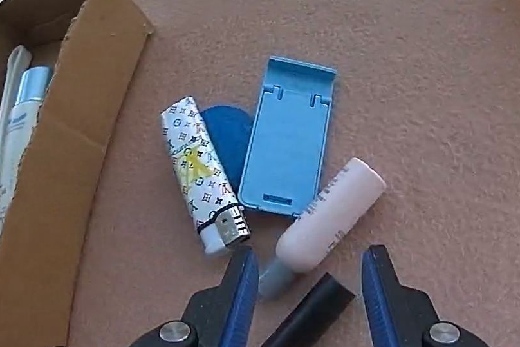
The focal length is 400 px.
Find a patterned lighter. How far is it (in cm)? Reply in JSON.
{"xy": [204, 184], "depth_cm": 17.7}
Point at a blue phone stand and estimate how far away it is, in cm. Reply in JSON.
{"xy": [287, 135], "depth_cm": 19.0}
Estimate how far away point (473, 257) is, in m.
0.159
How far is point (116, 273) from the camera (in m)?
0.197
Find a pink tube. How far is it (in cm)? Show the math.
Position in the image: (329, 215)
Opposite edges: (299, 216), (334, 248)
Apparent span = sqrt((334 - 299)**2 + (248 - 216)**2) = 47 px
Actual span ~ 2.0 cm
Depth = focal length * actual span / apparent span = 400 * 2.0 / 47 = 17.0 cm
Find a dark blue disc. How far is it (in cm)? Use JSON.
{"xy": [224, 135], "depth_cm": 19.6}
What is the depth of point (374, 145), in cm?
18.9
